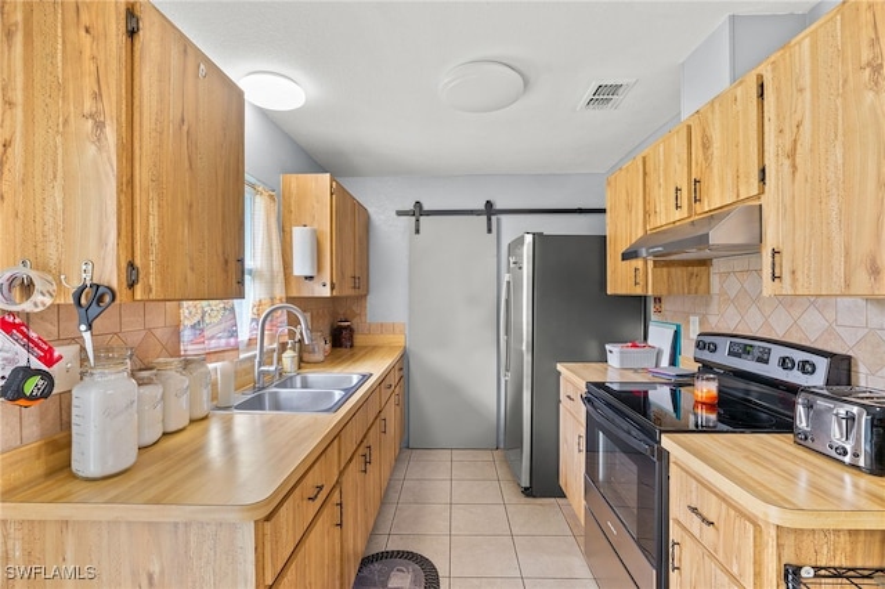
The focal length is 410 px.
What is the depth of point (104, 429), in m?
1.026
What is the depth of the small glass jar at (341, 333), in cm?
360.5
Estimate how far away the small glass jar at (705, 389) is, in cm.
163.9
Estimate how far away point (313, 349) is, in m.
2.795
